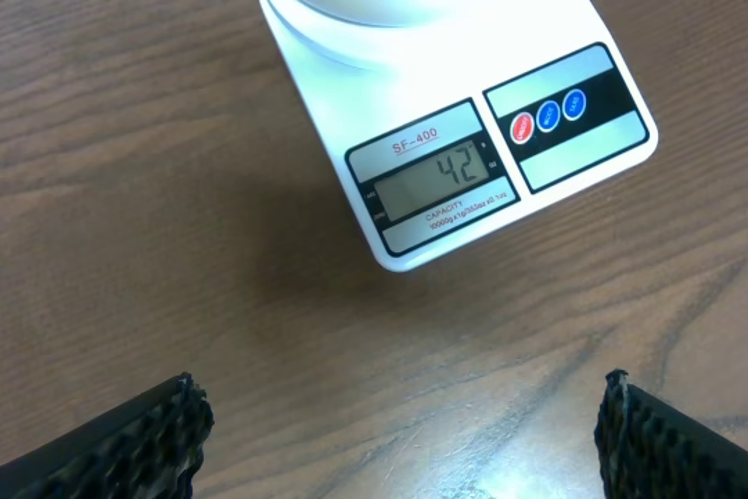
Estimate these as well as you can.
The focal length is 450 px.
State whether the display at (450, 172) appears left or right of the gripper.
right
In the tool frame, what's the up-or-down component of the offset to the scale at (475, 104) from the tool axis? (Unit: cm) Roughly is fine. Just the number. Use signs: + is up.
4
What's the distance from my viewpoint to the scale? (Unit: cm) Roughly is fine. Just the number.
22
In order to align with the scale, should the arm translate left or right?
right
Looking at the wrist feed, should the fingers be moved up or down to point at the display at (450, 172)?
up
How much more forward travel do the fingers need to be level with the display at (450, 172)? (Unit: cm) Roughly is fine. Just the number.
14
